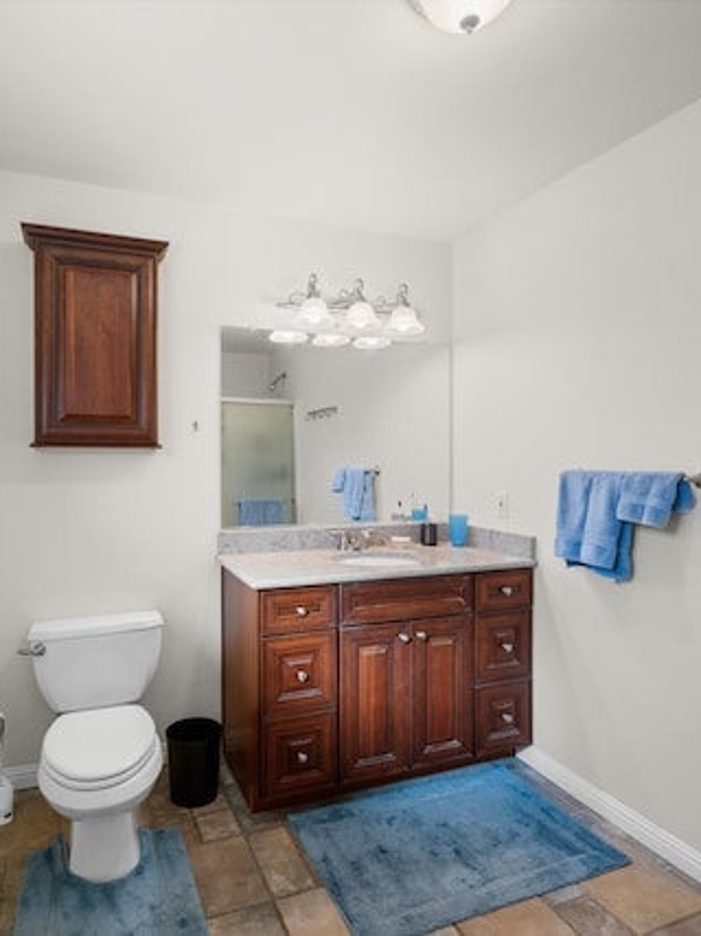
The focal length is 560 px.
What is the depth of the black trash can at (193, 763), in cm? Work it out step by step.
Endpoints: (194, 716), (193, 808)
Real size: about 35.4 cm
Apparent size = sqrt((194 - 193)^2 + (808 - 716)^2) = 92 px
Depth = focal length * real size / apparent size = 560 * 35.4 / 92 = 215.5 cm
